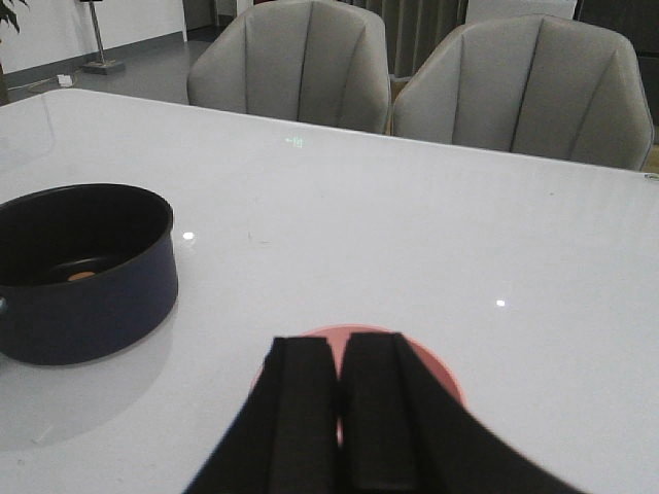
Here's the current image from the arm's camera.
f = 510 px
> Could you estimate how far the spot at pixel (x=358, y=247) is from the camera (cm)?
57.6 cm.
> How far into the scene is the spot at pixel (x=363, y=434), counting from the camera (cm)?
8.3 cm.
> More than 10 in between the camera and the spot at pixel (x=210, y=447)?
Yes.
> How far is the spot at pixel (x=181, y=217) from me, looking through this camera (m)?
0.625 m.
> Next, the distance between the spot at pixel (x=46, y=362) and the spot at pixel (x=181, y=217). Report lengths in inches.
10.0 in.
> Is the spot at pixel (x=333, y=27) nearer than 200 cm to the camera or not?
Yes.
